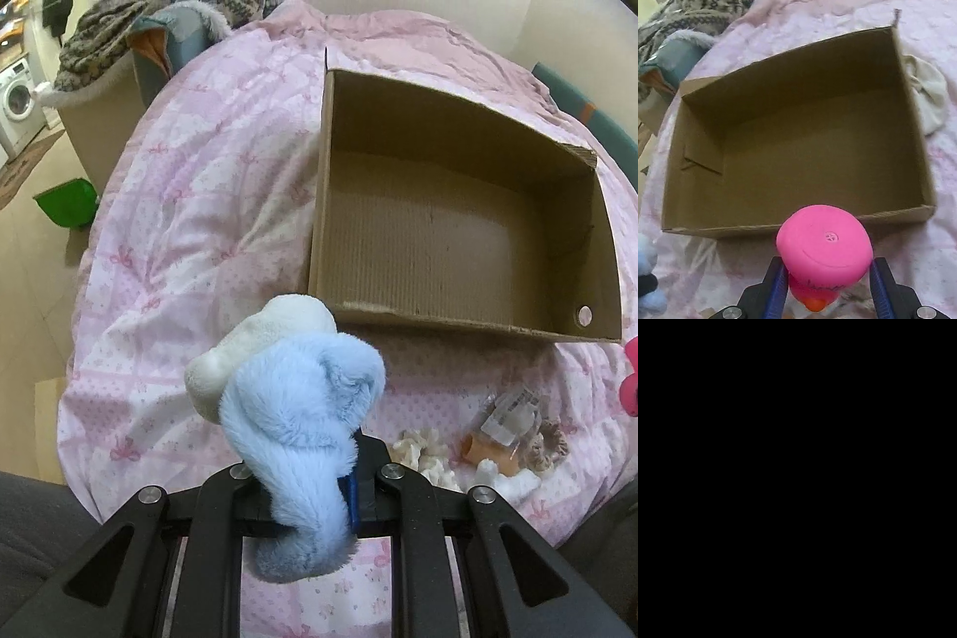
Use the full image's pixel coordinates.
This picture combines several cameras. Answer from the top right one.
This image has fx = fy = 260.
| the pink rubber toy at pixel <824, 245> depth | 10.6 cm |
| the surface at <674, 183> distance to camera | 29.6 cm |
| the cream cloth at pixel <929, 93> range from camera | 31.8 cm |
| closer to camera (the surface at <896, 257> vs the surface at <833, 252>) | the surface at <833, 252> |
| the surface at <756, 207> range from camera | 33.1 cm |
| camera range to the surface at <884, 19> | 60.5 cm |
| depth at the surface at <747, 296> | 8.5 cm |
